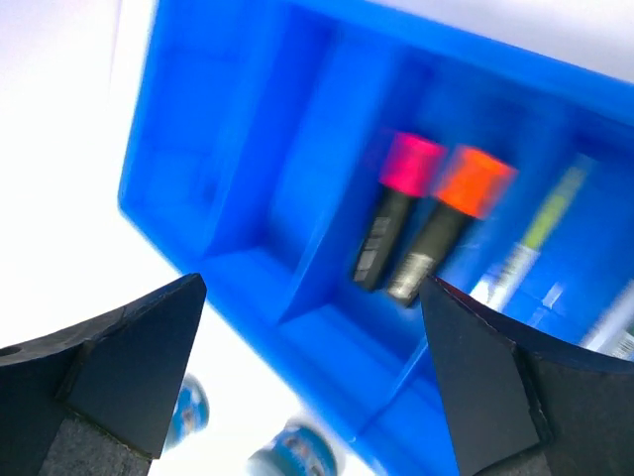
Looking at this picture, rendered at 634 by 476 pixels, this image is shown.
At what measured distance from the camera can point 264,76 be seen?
9.46 inches

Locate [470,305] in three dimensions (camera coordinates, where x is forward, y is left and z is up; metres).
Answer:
(0.108, -0.040, -0.020)

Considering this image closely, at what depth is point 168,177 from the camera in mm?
326

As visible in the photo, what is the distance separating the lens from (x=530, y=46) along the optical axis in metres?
0.208

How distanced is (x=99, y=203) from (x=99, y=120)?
108 mm

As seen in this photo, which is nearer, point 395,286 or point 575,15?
point 575,15

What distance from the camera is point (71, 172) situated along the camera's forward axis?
45.7 cm

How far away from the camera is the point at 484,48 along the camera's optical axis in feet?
0.482

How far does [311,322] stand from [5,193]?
384 millimetres

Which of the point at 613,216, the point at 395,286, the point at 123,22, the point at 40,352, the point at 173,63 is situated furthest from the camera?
the point at 123,22

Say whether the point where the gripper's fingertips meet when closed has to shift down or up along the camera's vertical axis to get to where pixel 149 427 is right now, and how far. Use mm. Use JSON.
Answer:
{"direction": "down", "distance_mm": 33}

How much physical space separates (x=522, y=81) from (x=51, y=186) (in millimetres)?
497

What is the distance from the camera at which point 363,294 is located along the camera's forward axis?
0.280m

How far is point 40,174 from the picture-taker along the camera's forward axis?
43.2cm

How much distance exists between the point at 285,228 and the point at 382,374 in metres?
0.135

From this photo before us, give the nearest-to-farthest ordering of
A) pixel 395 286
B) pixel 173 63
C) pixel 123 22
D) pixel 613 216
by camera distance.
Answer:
pixel 613 216
pixel 395 286
pixel 173 63
pixel 123 22

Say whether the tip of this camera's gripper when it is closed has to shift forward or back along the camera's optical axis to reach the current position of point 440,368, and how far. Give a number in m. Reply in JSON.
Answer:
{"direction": "back", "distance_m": 0.027}

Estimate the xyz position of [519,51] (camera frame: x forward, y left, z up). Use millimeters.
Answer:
(141, -71, 67)

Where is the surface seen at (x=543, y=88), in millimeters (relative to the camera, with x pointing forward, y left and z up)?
(138, -78, 53)

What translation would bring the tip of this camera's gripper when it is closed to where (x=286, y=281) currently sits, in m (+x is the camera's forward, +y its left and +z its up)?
(0.154, 0.025, -0.017)

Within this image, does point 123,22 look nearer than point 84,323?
No

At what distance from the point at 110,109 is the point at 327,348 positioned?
394 mm

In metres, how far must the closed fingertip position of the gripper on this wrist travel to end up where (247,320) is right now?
0.110

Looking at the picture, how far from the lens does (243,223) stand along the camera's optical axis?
0.301 m

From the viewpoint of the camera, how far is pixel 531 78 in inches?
5.50

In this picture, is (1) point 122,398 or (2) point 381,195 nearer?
(1) point 122,398

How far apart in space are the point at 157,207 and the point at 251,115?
12.9 centimetres
